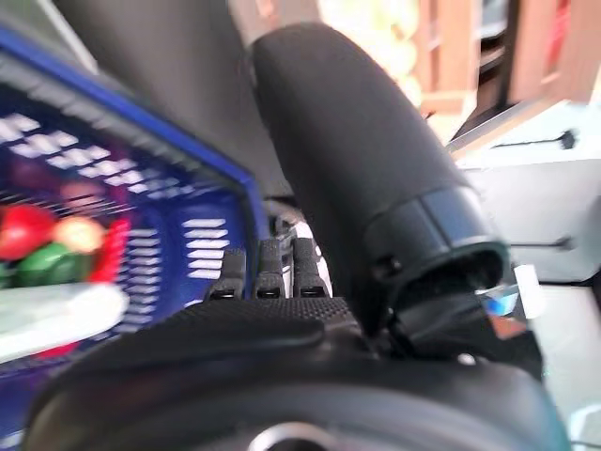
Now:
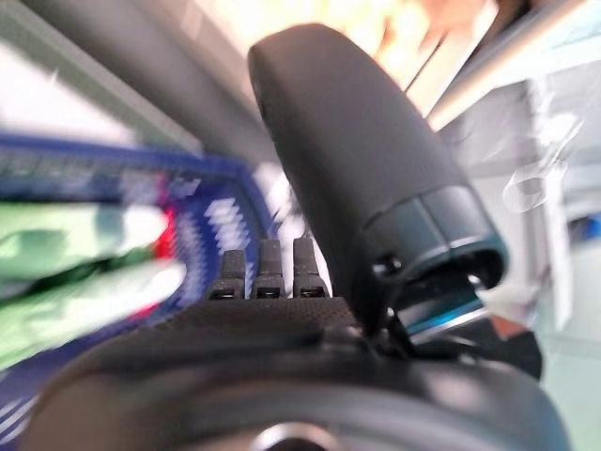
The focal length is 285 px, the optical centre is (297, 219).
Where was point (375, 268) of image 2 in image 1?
on the gripper
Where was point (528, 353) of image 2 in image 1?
on the gripper
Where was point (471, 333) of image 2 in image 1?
on the gripper
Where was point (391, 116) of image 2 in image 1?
on the gripper
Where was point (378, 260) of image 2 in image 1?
on the gripper
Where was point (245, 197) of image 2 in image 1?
[241, 205]
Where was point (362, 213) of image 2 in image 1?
on the gripper
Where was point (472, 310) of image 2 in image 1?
on the gripper
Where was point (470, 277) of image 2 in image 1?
on the gripper
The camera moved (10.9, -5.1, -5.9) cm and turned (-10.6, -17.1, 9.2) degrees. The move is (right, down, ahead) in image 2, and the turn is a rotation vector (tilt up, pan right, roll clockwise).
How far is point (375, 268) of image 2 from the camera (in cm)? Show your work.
Match in image 1: it moves with the camera, so can't triangulate
Estimated depth ≈ 5.0 cm
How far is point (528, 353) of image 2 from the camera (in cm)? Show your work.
Match in image 1: it moves with the camera, so can't triangulate
Estimated depth ≈ 5.2 cm
